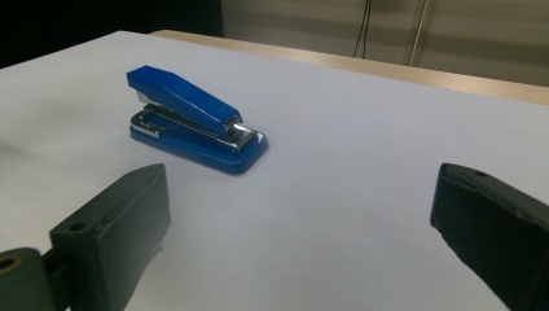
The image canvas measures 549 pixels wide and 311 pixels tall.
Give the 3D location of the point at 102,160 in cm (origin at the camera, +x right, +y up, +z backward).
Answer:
(-15.0, -0.4, -24.5)

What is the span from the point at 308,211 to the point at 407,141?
11.7cm

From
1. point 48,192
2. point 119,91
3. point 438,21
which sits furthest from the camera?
point 438,21

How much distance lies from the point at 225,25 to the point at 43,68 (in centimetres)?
136.5

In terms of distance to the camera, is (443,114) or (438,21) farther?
(438,21)

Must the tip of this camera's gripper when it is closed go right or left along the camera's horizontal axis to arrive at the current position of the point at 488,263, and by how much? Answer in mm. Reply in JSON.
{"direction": "right", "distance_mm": 47}

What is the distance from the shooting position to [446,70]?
1.29m

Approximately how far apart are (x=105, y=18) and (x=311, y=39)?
958 mm

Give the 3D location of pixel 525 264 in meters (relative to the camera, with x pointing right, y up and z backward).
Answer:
(0.057, -0.025, -0.064)

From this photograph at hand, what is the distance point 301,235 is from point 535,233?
0.416ft

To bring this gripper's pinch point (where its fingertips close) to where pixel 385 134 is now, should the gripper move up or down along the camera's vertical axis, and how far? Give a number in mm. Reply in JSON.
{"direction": "up", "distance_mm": 25}

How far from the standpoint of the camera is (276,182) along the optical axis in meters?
0.21

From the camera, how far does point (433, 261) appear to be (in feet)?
0.52

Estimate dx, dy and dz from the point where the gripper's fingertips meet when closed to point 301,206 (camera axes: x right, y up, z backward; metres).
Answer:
(0.010, -0.029, -0.082)

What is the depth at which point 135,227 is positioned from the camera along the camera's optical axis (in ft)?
0.23

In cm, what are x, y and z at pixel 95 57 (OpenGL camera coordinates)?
(-29.1, 15.8, -45.5)

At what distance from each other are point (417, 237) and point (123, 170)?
225mm

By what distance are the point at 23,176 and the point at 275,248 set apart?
0.22 metres

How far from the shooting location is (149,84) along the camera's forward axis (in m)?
0.24

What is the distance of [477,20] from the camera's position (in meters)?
1.14

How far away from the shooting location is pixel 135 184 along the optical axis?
76 mm

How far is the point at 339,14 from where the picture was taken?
1.34 meters

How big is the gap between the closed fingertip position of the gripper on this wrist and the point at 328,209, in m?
0.09

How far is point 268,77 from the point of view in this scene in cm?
35.9

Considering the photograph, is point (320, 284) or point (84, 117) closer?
point (320, 284)

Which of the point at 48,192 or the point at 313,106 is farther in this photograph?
the point at 313,106

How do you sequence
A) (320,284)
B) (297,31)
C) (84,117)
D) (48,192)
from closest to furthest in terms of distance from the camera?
(320,284) < (48,192) < (84,117) < (297,31)
